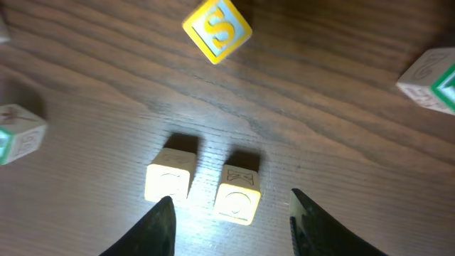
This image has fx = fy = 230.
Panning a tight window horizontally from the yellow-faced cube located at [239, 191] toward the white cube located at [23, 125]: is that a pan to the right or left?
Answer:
left
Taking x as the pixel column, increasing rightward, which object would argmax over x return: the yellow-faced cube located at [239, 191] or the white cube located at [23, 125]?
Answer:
the yellow-faced cube
